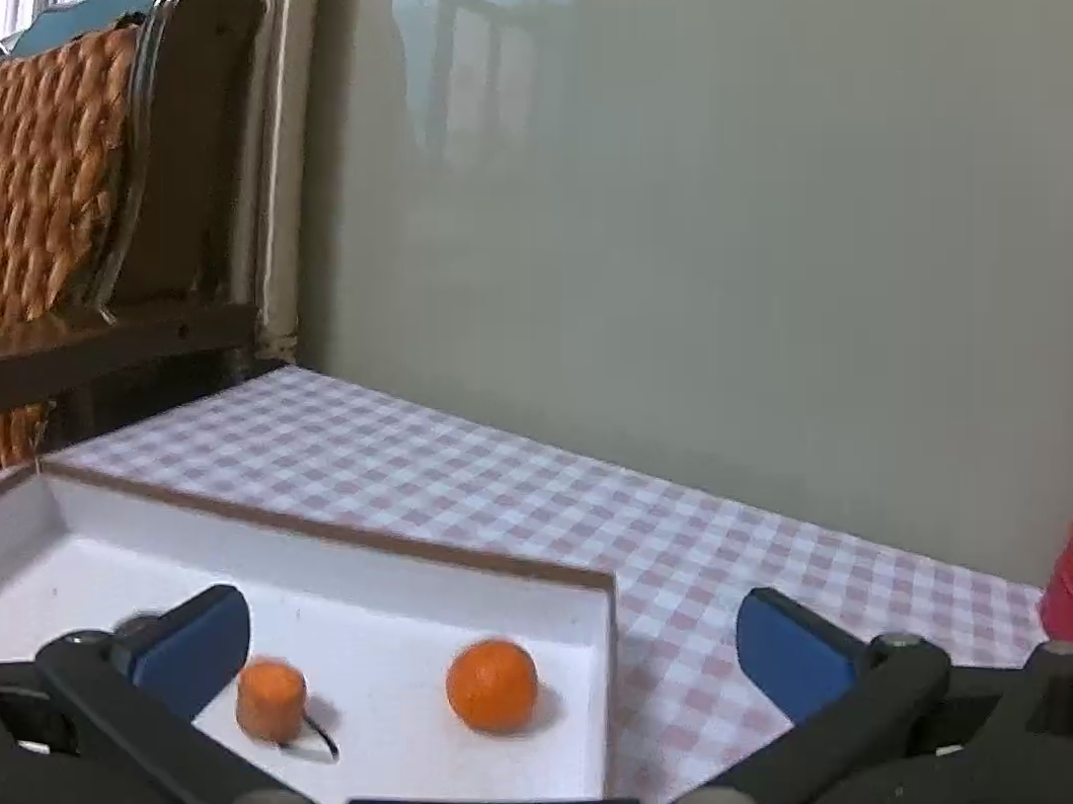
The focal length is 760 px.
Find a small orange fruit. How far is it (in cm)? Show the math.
Position in the image: (493, 675)
Opposite edges: (446, 686), (538, 686)
Span in the image = 538 - 446 = 92 px
Physical span: about 3.7 cm
Depth = focal length * physical span / span in the image = 760 * 3.7 / 92 = 30.6 cm
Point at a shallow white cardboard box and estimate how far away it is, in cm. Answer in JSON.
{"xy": [60, 548], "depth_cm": 37.2}
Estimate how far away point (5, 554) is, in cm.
34.1
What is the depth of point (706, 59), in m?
0.505
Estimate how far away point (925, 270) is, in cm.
45.9
